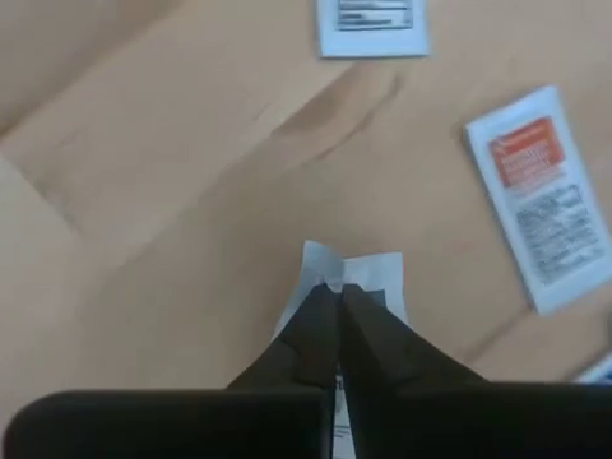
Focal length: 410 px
- If the white packet at pixel (381, 273) stays put and the red-print packet at pixel (542, 193) is nudged so they separate, which way is the red-print packet at pixel (542, 193) nudged, left or right, as the camera sees it?
- Right
- If the wrist rolled 180 degrees so the camera is upside down, would the white packet at pixel (381, 273) show up to the right or left of the red-print packet at pixel (542, 193)?
- Right
